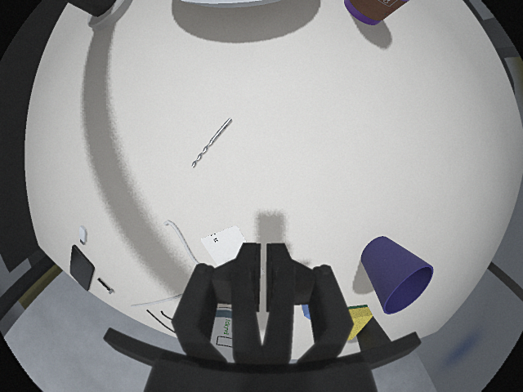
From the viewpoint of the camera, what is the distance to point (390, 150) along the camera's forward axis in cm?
19.0

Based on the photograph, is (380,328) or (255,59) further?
(380,328)

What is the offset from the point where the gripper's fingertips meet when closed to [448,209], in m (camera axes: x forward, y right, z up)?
(0.135, 0.366, 0.003)

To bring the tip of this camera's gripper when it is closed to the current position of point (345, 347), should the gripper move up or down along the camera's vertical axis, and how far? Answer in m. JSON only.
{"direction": "down", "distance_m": 0.402}

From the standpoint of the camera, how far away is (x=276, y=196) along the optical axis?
20.7 cm

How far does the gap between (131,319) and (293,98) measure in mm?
758

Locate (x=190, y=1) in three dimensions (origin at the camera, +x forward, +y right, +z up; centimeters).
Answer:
(9.2, -6.7, 18.4)

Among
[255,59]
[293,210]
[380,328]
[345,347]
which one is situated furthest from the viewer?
[345,347]

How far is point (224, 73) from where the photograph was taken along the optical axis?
162 mm

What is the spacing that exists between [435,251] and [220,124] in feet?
1.53

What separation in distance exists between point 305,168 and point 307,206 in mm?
45

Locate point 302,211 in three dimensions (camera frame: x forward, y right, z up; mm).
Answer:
(213, 48, -19)

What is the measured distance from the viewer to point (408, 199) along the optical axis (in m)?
0.21

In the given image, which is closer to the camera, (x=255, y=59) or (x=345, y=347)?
(x=255, y=59)

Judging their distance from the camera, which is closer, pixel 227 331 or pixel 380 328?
pixel 227 331

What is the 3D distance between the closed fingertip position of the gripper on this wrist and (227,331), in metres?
0.22

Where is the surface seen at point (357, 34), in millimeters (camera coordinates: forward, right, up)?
(142, 120, 203)

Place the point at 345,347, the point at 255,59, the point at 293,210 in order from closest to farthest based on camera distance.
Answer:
1. the point at 255,59
2. the point at 293,210
3. the point at 345,347

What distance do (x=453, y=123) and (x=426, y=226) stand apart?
19.3 cm

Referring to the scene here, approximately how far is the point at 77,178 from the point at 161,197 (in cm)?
17.8

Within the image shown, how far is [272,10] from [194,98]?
0.470 feet

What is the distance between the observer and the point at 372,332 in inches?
9.99

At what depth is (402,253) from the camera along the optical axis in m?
0.17

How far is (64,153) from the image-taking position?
175 millimetres

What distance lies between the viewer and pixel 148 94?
0.538 ft

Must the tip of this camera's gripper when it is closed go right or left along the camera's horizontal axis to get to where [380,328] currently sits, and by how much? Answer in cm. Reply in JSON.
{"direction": "right", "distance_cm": 25.1}

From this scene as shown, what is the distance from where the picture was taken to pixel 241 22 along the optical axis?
141 mm
